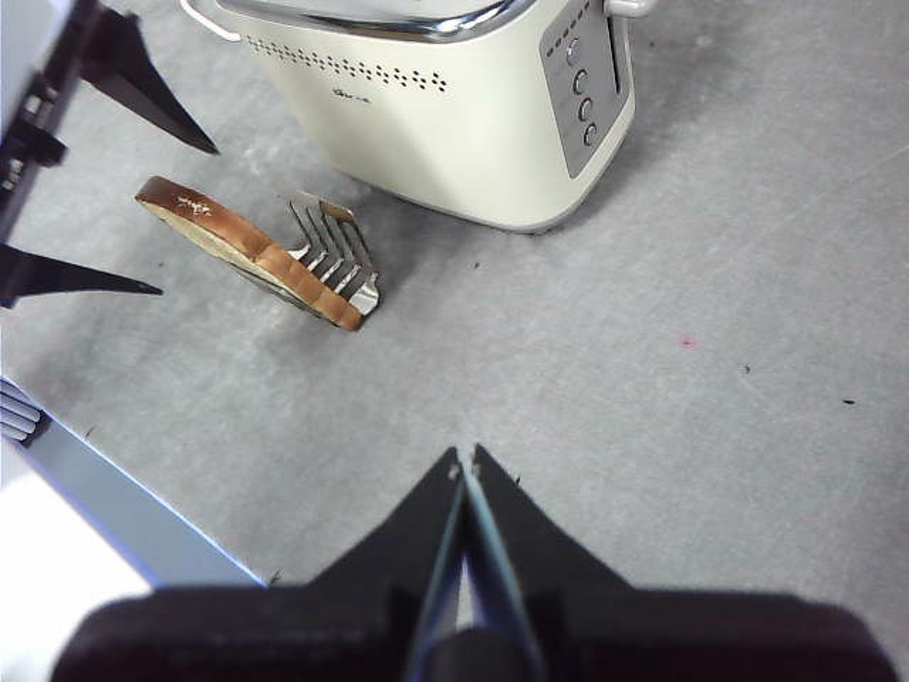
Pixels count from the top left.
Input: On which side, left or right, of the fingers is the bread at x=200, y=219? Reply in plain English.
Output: With respect to the fingers, the bread at x=200, y=219 is located on the left.
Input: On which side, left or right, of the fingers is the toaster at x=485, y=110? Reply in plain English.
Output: With respect to the fingers, the toaster at x=485, y=110 is located on the right.
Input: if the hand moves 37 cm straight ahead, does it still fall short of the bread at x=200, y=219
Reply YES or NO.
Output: NO
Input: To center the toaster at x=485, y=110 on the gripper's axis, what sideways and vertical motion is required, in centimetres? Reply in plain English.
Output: The in-plane displacement from the gripper axis to the toaster at x=485, y=110 amounts to 1.0 cm to the right and 6.2 cm up.
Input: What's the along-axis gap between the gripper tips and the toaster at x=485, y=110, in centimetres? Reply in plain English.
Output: The fingertips would draw level with the toaster at x=485, y=110 after a forward move of 27.2 cm.
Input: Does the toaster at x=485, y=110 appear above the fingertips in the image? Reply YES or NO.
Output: YES.
